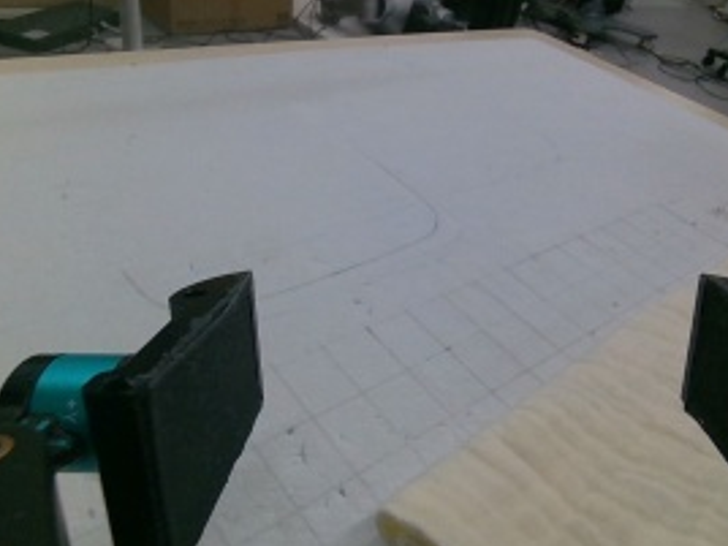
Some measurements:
Operator: Measure the spot at pixel <585, 191> to the spot at pixel <327, 148>, straight line. Measure in centimeters. Round it.
Robot: 15 cm
Operator: Work out which of the spot at pixel <609, 455> and the spot at pixel <327, 148> is closer to the camera.
Robot: the spot at pixel <609, 455>
Operator: Which is the far one, the spot at pixel <71, 243> or the spot at pixel <585, 191>?
Robot: the spot at pixel <585, 191>
Operator: Which has the larger depth value, the spot at pixel <294, 330> or the spot at pixel <196, 17>?
Robot: the spot at pixel <196, 17>
